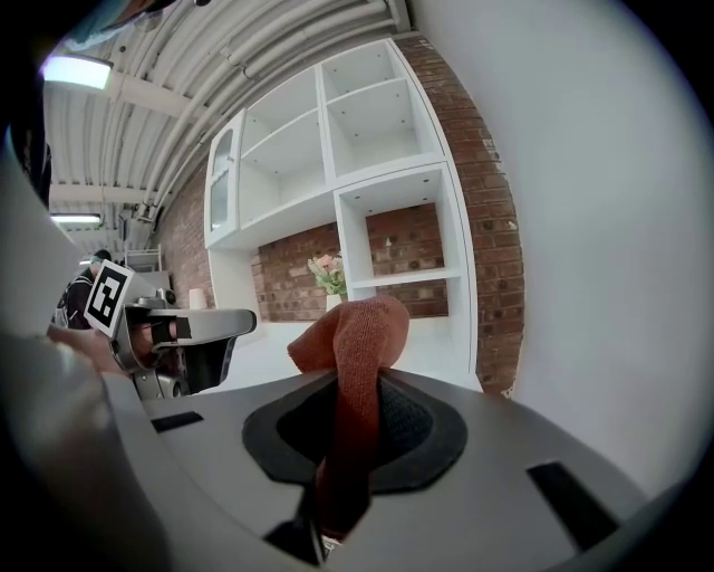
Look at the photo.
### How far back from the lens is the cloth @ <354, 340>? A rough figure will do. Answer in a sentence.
The distance between the lens and the cloth @ <354, 340> is 10 cm.

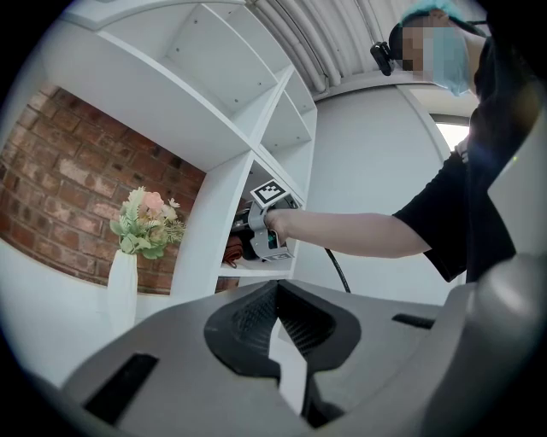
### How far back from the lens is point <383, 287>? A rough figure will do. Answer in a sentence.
The distance between the lens and point <383, 287> is 45 cm.

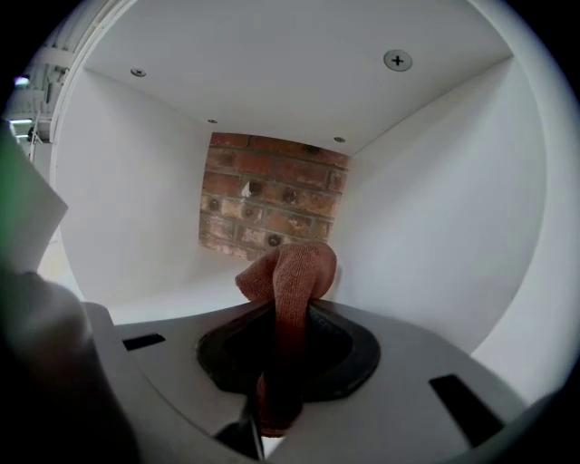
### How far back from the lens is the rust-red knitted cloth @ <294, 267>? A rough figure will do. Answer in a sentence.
The distance between the lens and the rust-red knitted cloth @ <294, 267> is 10 cm.

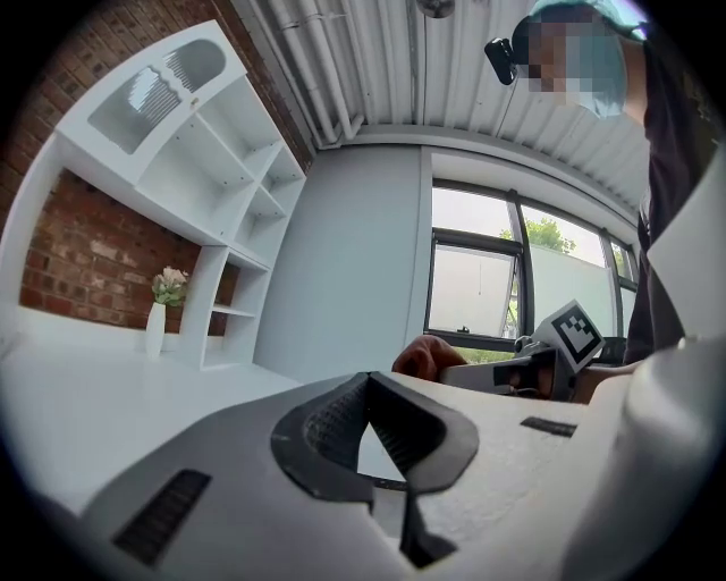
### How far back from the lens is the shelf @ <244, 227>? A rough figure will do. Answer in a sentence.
The distance between the lens and the shelf @ <244, 227> is 87 cm.

